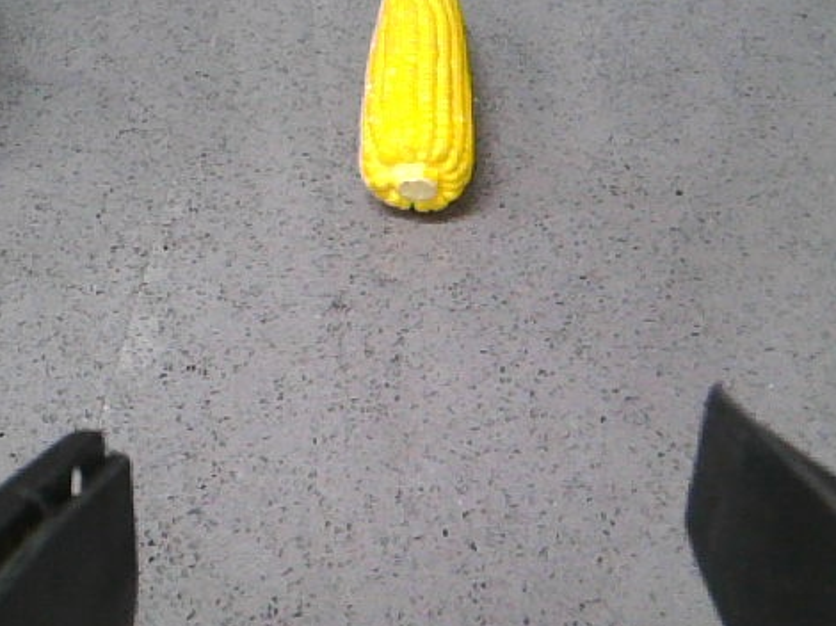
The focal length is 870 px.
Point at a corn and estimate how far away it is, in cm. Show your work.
Location: (417, 116)
Edges: (365, 85), (470, 85)
Size in the image = 470 - 365 = 105 px
True size: about 4.8 cm
Distance from the camera = focal length * true size / size in the image = 870 * 4.8 / 105 = 39.8 cm
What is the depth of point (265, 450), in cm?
31.9
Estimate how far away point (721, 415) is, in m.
0.111
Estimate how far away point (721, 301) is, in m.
0.366
